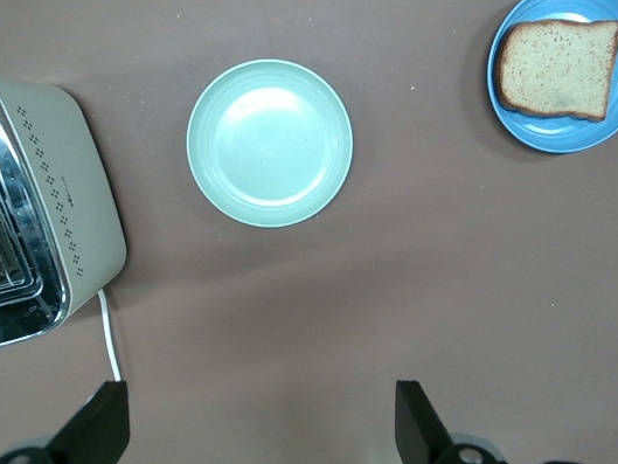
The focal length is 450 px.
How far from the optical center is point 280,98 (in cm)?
54.1

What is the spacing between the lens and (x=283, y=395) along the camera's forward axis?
25.19 inches

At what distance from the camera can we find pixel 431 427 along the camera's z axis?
12.1cm

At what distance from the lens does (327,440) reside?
2.165 feet

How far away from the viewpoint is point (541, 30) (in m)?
0.53

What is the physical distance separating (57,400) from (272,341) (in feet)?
1.03

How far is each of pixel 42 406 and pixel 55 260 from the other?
344mm

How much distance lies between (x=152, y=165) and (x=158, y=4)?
19.0 centimetres

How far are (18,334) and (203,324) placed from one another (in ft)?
0.79

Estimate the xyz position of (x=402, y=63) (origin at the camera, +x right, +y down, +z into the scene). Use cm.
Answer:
(11.3, -20.4, 54.7)

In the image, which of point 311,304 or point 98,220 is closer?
point 98,220

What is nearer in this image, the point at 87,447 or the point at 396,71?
the point at 87,447

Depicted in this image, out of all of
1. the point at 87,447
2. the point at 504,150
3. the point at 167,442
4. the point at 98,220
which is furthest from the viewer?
the point at 167,442

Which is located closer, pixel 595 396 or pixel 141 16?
pixel 141 16

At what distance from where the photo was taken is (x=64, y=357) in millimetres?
608

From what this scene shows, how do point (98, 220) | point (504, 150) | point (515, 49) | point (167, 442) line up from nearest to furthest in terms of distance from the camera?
point (98, 220) → point (515, 49) → point (504, 150) → point (167, 442)

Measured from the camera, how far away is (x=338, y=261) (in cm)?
59.9

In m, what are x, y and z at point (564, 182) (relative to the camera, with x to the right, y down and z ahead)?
(0.330, -0.064, 0.592)

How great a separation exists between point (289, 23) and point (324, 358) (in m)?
0.43

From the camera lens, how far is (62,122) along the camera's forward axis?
465 millimetres

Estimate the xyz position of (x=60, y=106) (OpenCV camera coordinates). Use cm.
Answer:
(-27.0, -13.5, 47.4)

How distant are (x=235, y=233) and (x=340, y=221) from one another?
0.14 m

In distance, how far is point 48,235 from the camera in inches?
15.54
